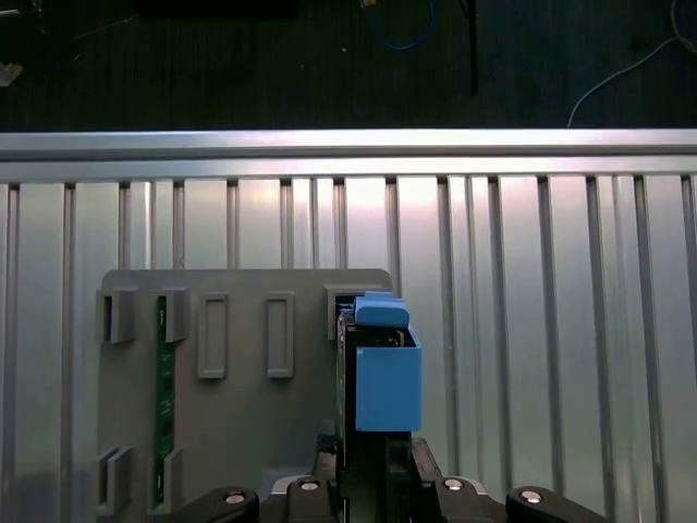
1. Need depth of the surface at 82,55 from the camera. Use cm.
111.8 centimeters
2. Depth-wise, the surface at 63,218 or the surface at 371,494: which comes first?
the surface at 371,494
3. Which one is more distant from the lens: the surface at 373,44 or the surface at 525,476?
the surface at 373,44
